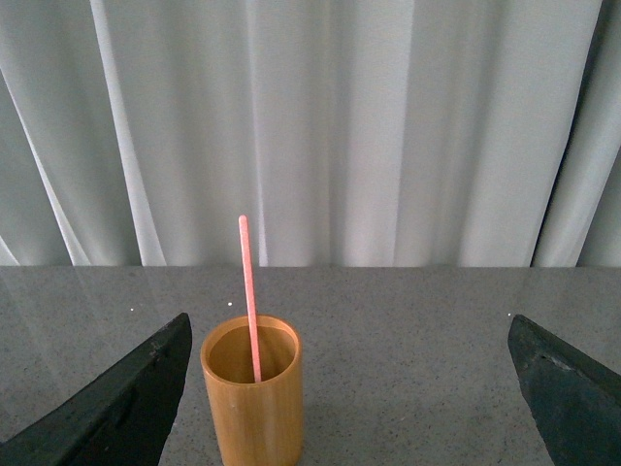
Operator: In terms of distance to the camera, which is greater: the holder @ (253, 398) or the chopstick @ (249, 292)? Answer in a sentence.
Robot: Of the holder @ (253, 398) and the chopstick @ (249, 292), the more remote from the camera is the chopstick.
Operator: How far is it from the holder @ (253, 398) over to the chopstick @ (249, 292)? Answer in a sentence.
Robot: The distance of the holder @ (253, 398) from the chopstick @ (249, 292) is about 8.4 centimeters.
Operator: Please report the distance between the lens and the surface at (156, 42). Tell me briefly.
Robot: The depth of the surface at (156, 42) is 48.1 centimeters.
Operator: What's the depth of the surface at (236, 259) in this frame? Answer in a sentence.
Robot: The surface at (236, 259) lies at roughly 66.7 centimeters from the camera.
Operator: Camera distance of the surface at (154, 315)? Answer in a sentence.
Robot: The distance from the camera to the surface at (154, 315) is 54.2 centimeters.
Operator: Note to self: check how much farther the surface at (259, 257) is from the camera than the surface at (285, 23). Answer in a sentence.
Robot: Seen from the camera, the surface at (259, 257) lies further off than the surface at (285, 23) by about 18.3 centimeters.
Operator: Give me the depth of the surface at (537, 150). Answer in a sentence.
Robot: From the lens, the surface at (537, 150) is about 53.7 centimeters away.
